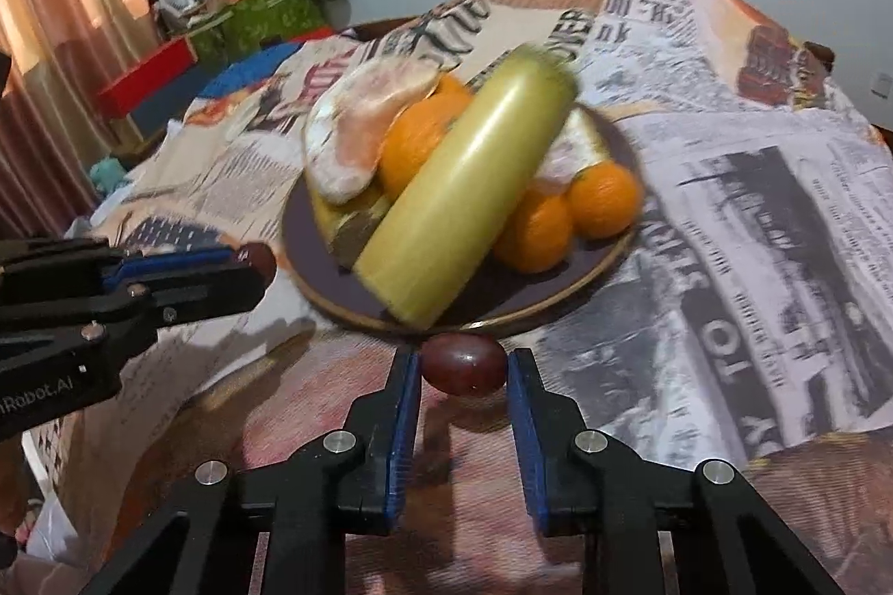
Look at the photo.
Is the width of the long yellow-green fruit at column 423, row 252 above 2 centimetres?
yes
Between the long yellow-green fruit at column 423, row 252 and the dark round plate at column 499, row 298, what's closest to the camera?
the long yellow-green fruit
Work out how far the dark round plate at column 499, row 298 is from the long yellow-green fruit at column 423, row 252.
0.044 metres
